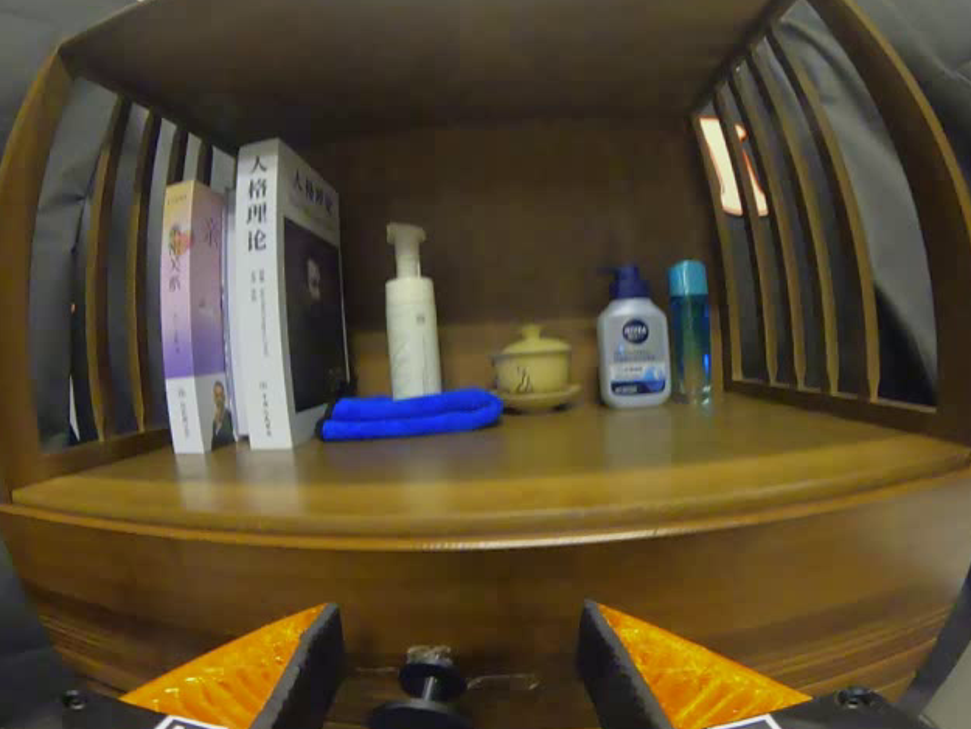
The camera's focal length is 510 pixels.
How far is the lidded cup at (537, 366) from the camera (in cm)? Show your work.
True span ≈ 6.5 cm
Edge pixels: (495, 372), (571, 363)
Span in the image = sqrt((571 - 495)^2 + (372 - 363)^2) = 77 px
Depth = focal length * true span / span in the image = 510 * 6.5 / 77 = 43.1 cm
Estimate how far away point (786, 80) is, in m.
0.248
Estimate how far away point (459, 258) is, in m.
0.503
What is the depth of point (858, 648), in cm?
17.0
